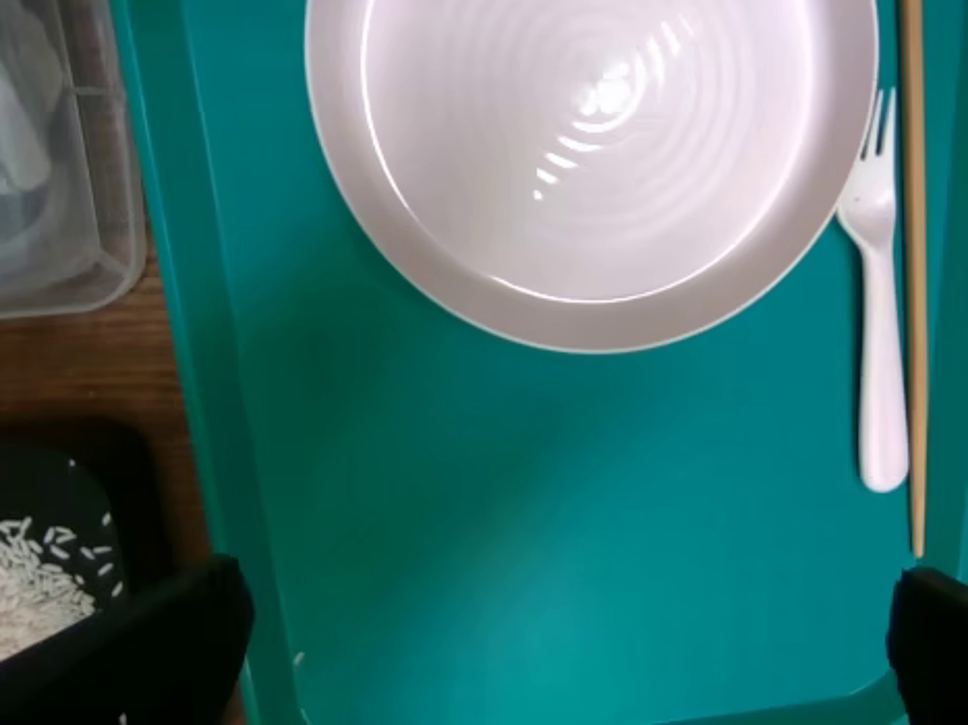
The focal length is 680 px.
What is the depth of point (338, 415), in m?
0.254
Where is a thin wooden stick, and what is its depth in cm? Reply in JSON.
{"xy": [913, 185], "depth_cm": 25.4}
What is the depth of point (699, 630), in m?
0.296
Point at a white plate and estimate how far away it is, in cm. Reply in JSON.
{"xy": [591, 133], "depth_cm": 23.6}
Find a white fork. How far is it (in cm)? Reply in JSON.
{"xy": [867, 208], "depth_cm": 25.2}
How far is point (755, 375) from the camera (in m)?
0.270
